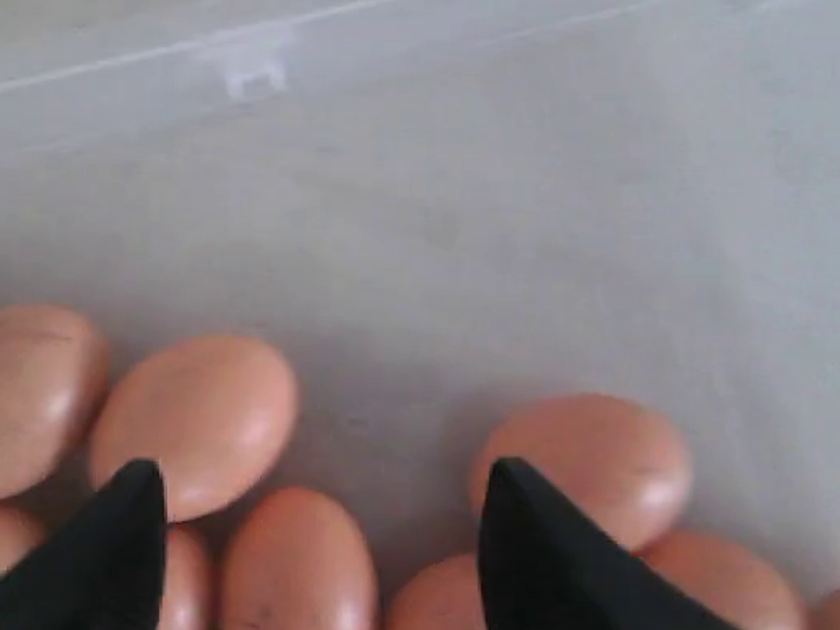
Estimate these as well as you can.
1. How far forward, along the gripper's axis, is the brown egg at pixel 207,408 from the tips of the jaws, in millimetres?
approx. 74 mm
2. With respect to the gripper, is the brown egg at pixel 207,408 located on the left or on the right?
left
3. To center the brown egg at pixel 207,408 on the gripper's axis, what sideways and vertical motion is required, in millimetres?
29 mm to the left and 21 mm down
